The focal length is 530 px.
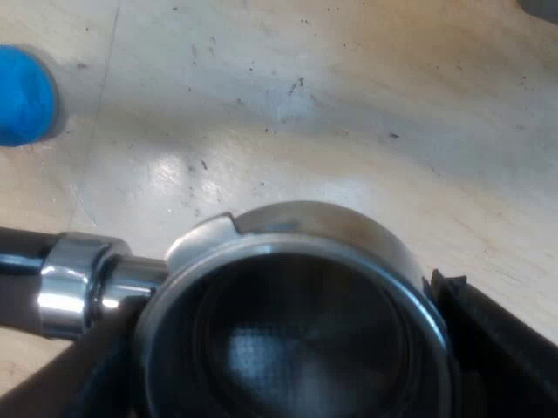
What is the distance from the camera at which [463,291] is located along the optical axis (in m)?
0.10

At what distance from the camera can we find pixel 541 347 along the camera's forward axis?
0.08 m

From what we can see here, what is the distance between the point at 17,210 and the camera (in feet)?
0.97

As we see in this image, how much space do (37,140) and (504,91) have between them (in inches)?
9.26

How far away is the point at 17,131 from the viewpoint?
10.24 inches

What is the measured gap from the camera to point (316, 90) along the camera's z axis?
0.26 metres

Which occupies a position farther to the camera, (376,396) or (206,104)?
(206,104)

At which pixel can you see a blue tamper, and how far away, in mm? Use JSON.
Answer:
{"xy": [22, 96], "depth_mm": 256}

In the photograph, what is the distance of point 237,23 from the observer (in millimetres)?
255

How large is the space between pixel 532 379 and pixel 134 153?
0.24 metres

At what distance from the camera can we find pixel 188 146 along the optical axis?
0.27 metres

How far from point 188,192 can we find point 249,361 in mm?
168

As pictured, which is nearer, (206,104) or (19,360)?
(206,104)

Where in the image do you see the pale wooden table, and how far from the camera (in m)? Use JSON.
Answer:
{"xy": [349, 104], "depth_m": 0.259}

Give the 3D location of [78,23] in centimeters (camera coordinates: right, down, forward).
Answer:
(-10.2, -9.6, 26.4)

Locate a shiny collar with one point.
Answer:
[74, 283]

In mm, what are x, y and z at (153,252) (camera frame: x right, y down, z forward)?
(-73, 18, 293)

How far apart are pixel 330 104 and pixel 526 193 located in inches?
4.12

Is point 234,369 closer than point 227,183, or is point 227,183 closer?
point 234,369

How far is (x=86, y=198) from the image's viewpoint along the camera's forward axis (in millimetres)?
289
